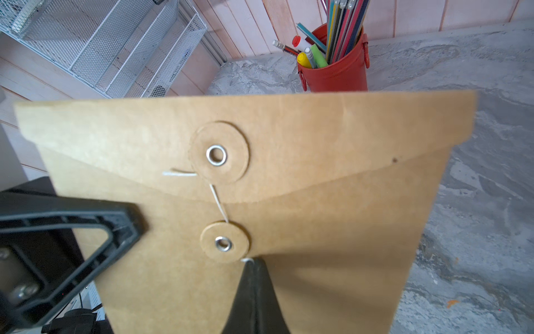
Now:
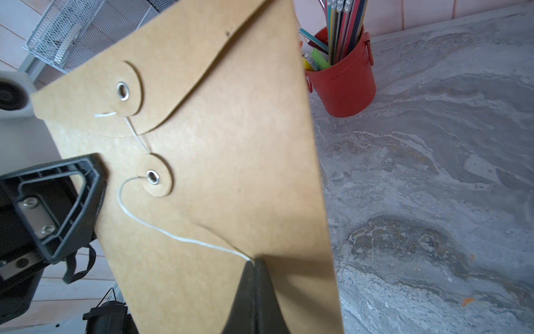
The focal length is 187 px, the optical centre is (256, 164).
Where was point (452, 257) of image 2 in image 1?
[438, 260]
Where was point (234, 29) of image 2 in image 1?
moved
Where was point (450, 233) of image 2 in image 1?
[436, 236]
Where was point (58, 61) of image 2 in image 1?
[17, 29]
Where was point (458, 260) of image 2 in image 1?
[444, 263]
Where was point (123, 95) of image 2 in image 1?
moved
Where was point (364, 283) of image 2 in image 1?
hidden
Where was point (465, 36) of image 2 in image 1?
[452, 48]
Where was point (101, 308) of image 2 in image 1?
[64, 319]
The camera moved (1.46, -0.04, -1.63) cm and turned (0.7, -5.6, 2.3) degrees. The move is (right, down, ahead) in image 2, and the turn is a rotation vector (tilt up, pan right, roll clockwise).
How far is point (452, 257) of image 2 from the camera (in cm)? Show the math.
Match in image 1: (438, 260)
Lens distortion: small, but non-square pixels can throw off triangulation
Depth: about 20.7 cm
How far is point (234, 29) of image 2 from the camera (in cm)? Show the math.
Match in image 1: it moved, so can't triangulate
Depth: about 6.2 cm
